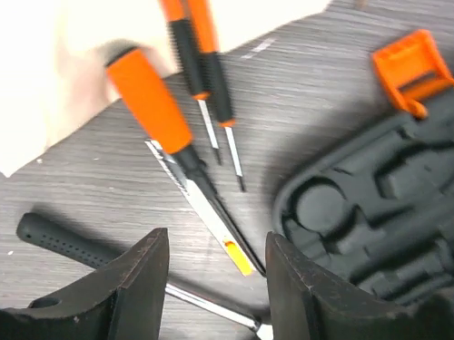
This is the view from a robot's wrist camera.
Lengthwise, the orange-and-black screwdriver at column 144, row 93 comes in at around 4.2 inches.
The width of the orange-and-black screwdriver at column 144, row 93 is 0.9 inches.
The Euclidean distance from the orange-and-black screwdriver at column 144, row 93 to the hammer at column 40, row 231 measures 4.5 inches.
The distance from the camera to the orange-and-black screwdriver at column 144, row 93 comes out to 8.1 inches.
